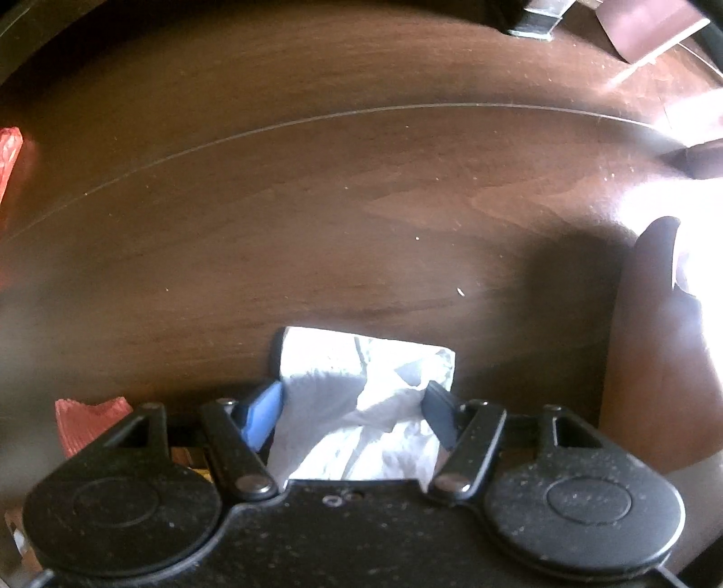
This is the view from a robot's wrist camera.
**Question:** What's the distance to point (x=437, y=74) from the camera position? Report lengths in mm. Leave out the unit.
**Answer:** 146

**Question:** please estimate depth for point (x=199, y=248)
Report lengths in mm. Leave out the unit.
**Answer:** 152

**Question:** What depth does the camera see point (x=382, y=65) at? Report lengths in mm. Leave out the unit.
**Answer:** 144

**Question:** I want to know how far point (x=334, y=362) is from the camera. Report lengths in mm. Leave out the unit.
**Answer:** 150

